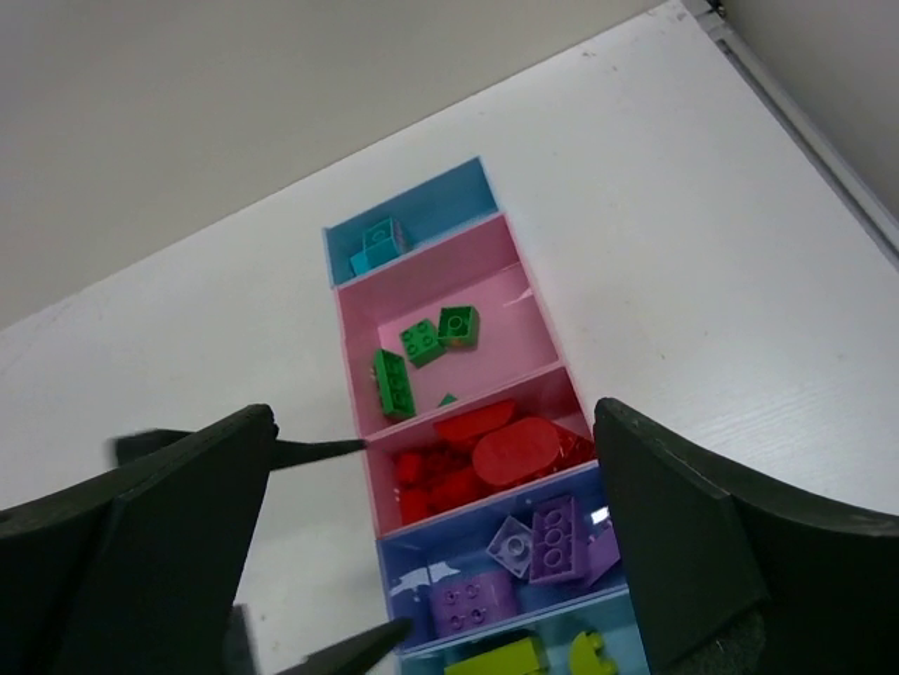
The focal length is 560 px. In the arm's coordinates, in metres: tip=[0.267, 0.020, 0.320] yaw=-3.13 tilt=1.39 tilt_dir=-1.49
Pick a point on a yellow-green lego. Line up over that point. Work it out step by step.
Yellow-green lego: at (587, 653)
Going straight down, the gripper lands at: (595, 552)
Gap right in the image ≈ -0.012 m
Gap up in the image ≈ -0.060 m
Image right, in the arm's axes = (cos(yaw), sin(yaw)) = (cos(-3.13), sin(-3.13)) = (-1.000, -0.012)
Image up, in the arm's axes = (-sin(yaw), cos(yaw)) = (0.012, -1.000)
Move = gap right · image right + gap up · image up = -0.012 · (-1.000, -0.012) + (-0.060) · (0.012, -1.000) = (0.011, 0.060) m
Goal = tip + move = (0.267, 0.020) + (0.011, 0.060) = (0.278, 0.080) m
Length of the move = √(0.011² + 0.060²) = 0.061 m
Lined up before moving (within 0.02 m)? 0.061 ≥ 0.02, so no
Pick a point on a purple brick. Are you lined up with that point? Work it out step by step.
Purple brick: at (467, 603)
Going straight down, the gripper lands at: (595, 552)
Gap right in the image ≈ -0.085 m
Gap up in the image ≈ -0.030 m
Image right, in the arm's axes = (cos(yaw), sin(yaw)) = (cos(-3.13), sin(-3.13)) = (-1.000, -0.012)
Image up, in the arm's axes = (-sin(yaw), cos(yaw)) = (0.012, -1.000)
Move = gap right · image right + gap up · image up = -0.085 · (-1.000, -0.012) + (-0.030) · (0.012, -1.000) = (0.085, 0.031) m
Goal = tip + move = (0.267, 0.020) + (0.085, 0.031) = (0.352, 0.051) m
Length of the move = √(0.085² + 0.031²) = 0.090 m
Lined up (within 0.02 m)? 0.090 ≥ 0.02, so no
